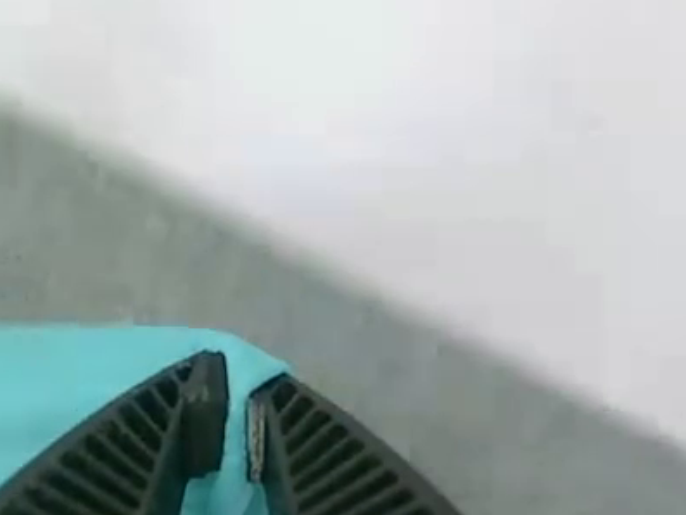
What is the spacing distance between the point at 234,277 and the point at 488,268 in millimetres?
154

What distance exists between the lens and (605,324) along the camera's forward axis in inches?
19.28

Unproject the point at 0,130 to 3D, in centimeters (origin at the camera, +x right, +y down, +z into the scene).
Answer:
(-21.7, -8.1, 47.9)

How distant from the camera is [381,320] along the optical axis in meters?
0.497

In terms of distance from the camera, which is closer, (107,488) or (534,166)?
(107,488)

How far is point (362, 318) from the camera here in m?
0.492

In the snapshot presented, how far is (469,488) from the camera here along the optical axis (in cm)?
44.8

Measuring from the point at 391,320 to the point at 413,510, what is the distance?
403 millimetres

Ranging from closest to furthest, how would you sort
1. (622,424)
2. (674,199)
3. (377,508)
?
(377,508)
(674,199)
(622,424)

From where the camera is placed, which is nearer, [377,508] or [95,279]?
[377,508]

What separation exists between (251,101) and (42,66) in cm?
13.1

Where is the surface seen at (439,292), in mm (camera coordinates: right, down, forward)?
(61, 22, 506)

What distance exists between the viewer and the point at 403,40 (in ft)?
1.264

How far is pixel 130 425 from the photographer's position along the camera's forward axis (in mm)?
112

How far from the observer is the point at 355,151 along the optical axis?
445mm

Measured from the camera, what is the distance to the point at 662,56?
14.35 inches

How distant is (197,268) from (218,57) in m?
0.128

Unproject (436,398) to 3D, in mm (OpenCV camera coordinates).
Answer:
(55, 83, 476)

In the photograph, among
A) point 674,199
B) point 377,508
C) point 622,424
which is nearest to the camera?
point 377,508

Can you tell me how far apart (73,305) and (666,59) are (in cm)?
32.1

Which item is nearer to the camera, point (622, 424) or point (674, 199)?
point (674, 199)

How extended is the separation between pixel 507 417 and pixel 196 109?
260mm

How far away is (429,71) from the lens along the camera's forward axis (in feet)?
1.297
